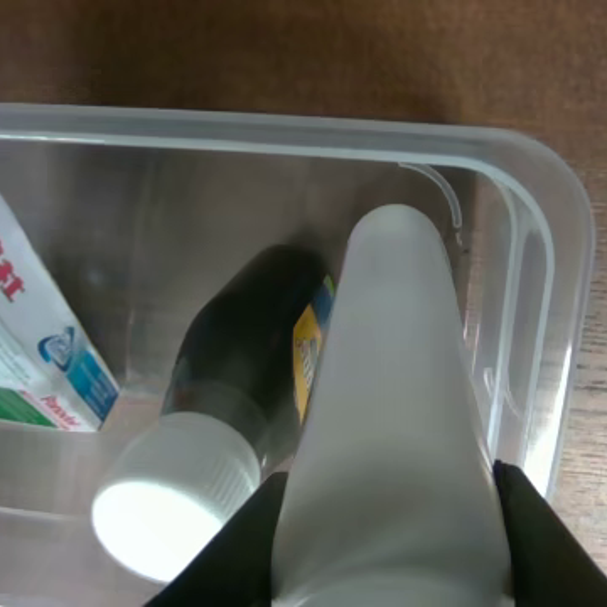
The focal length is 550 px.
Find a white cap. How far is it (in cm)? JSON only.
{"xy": [184, 474], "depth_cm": 10.5}
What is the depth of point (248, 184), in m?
0.199
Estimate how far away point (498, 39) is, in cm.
17.2
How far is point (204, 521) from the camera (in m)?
0.105
